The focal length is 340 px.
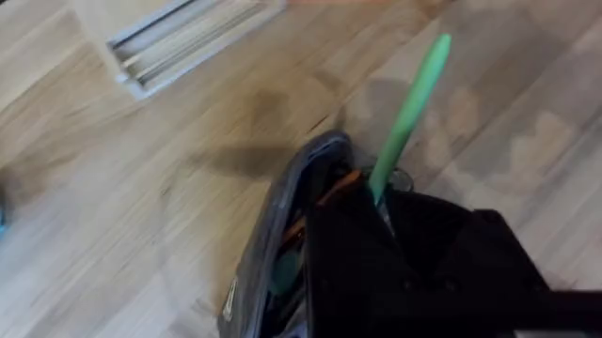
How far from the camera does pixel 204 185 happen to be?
0.363 meters

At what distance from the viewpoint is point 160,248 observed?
0.353 meters

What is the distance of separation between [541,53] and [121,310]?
556 mm

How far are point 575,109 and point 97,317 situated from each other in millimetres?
584

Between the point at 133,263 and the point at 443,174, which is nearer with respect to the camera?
the point at 133,263

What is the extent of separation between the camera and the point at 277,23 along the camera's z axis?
1.274 ft

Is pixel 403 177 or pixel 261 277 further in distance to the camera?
pixel 403 177

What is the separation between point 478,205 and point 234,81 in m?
0.308

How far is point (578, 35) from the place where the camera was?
42.6 cm

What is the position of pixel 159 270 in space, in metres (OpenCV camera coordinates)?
(-0.142, 0.101, 0.350)

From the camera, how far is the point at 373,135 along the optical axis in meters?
0.386

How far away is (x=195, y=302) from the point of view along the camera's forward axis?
0.350 m

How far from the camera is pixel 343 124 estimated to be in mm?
384

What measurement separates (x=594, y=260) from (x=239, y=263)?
40.7 cm

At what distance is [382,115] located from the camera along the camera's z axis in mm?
389

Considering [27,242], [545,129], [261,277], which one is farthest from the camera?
[545,129]

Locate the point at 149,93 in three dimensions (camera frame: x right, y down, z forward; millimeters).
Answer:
(-156, -83, 359)

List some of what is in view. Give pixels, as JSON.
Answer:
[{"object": "green pen", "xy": [409, 113]}]
